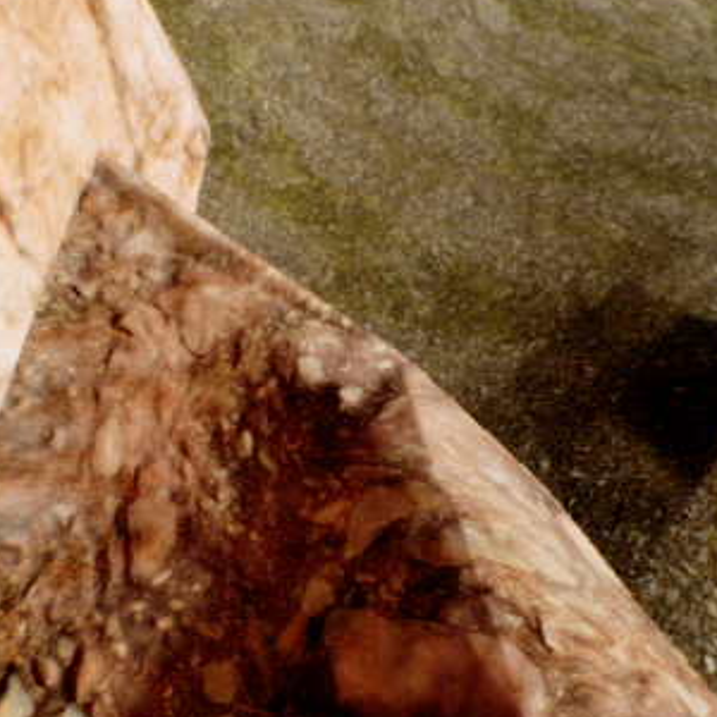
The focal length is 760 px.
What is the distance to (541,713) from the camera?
3214 millimetres

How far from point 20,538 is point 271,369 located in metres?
2.12

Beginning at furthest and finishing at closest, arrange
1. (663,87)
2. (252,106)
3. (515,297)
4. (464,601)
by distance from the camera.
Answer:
(663,87)
(252,106)
(515,297)
(464,601)

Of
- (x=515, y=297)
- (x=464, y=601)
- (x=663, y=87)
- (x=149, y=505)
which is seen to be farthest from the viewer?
(x=663, y=87)

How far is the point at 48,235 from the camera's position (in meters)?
6.22

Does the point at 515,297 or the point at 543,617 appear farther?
the point at 515,297

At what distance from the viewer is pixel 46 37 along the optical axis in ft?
20.4

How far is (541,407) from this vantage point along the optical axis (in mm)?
6809

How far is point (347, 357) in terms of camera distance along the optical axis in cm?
590

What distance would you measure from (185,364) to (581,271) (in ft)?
15.4

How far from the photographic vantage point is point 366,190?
9741 mm

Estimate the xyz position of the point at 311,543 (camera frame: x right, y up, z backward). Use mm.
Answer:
(-310, -1236, -4895)

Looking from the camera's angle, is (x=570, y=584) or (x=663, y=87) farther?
(x=663, y=87)

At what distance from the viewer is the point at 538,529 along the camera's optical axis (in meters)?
4.72

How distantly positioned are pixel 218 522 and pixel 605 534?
2842mm

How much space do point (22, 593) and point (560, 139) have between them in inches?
361

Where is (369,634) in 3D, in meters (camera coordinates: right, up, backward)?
(0.06, -1.55, -4.07)

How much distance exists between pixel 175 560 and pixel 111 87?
439 centimetres

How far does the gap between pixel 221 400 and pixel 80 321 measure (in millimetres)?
1345

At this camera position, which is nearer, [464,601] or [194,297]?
[464,601]

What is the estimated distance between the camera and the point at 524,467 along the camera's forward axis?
597 cm

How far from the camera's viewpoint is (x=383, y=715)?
3671 millimetres

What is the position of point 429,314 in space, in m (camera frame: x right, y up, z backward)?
(0.74, 0.41, -8.19)
